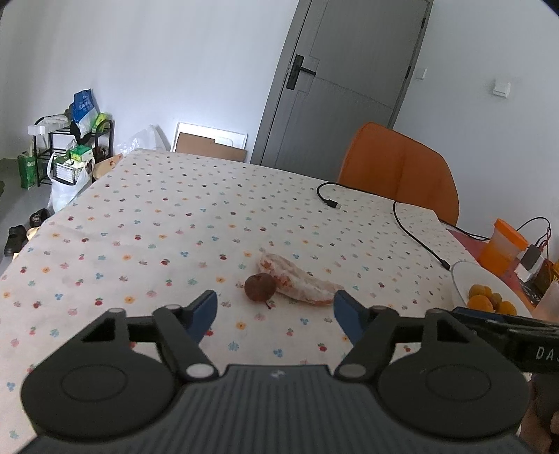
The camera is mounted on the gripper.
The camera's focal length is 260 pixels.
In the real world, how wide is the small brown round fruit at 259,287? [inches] 1.0 inches
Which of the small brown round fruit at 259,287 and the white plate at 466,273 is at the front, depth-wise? the small brown round fruit
